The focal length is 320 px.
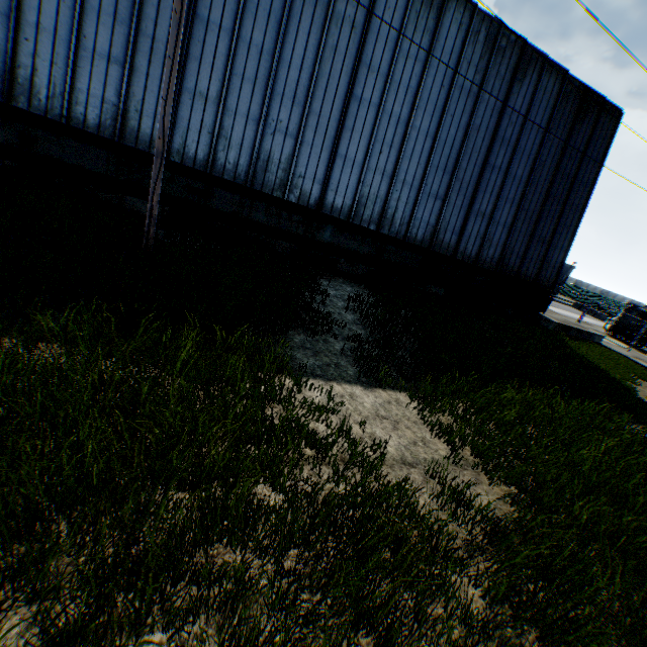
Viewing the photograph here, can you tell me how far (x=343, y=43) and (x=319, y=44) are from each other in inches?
36.5

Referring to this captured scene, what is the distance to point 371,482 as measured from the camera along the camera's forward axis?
12.5 ft

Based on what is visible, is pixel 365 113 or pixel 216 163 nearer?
pixel 216 163

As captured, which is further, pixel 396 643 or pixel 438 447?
pixel 438 447

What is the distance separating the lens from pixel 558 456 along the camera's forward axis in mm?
5824

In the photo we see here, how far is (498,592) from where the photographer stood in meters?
3.38

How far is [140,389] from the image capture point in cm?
365

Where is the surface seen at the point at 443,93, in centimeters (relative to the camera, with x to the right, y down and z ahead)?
(509, -977, 1374)

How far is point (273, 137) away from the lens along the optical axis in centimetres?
1215

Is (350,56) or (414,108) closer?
(350,56)

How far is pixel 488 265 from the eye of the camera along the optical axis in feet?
54.7

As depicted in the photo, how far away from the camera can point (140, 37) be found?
10273mm

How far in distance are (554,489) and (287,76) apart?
46.7 feet

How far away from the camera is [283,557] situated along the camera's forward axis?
118 inches

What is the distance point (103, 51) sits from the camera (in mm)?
10078

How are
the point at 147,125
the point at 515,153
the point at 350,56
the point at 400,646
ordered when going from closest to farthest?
the point at 400,646 → the point at 147,125 → the point at 350,56 → the point at 515,153

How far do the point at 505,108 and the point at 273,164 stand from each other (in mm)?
11202

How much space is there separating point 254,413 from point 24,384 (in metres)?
2.43

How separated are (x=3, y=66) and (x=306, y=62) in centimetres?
932

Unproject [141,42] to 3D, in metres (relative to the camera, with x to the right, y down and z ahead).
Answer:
(-5.81, -8.94, 10.30)

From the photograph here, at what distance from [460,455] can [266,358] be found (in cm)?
364

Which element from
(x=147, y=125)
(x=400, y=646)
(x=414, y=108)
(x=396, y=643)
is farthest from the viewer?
(x=414, y=108)

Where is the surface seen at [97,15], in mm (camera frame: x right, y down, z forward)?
(-6875, -9367, 9844)
